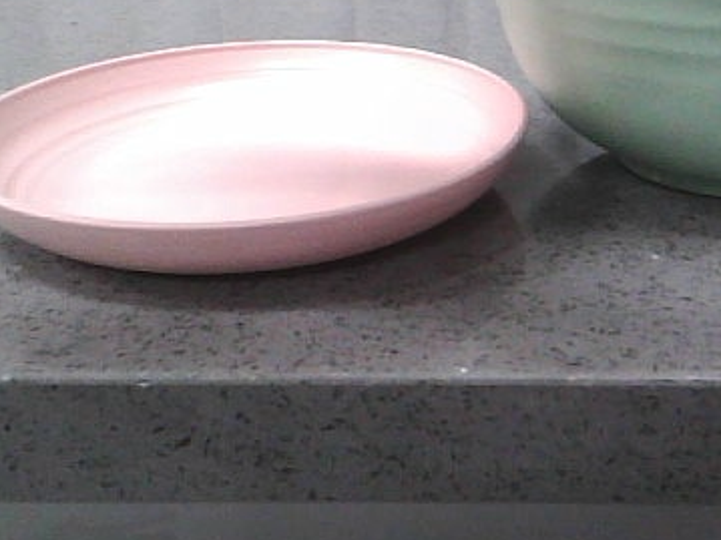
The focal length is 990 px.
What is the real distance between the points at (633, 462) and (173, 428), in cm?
12.0
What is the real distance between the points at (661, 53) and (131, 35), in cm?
69.9
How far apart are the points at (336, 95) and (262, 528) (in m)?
0.21
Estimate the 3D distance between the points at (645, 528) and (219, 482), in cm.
12.4
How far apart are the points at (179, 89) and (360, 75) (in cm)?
7.8
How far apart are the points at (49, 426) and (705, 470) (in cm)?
17.1
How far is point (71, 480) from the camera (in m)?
0.26
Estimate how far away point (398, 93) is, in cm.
43.1
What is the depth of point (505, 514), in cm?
29.1
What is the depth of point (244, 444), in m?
0.26
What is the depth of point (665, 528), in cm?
29.3
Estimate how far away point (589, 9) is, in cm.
29.8
